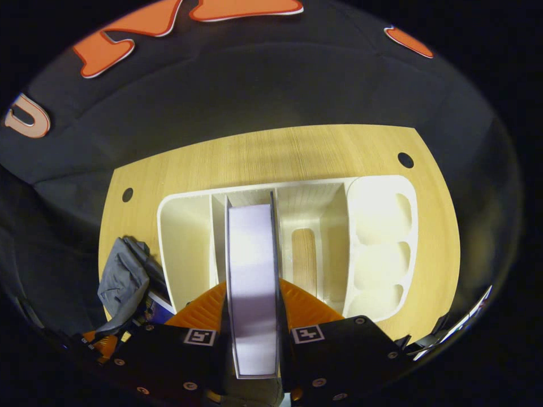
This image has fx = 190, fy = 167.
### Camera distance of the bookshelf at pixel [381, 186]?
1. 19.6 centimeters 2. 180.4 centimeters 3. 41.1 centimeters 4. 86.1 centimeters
1

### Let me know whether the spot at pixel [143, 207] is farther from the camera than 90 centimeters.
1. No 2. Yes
1

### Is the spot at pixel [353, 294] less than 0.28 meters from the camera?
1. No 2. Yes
2

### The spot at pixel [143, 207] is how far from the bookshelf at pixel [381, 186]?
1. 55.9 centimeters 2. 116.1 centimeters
1

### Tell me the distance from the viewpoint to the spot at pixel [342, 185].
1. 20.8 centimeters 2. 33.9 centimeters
1

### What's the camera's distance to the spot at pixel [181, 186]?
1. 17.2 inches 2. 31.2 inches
1

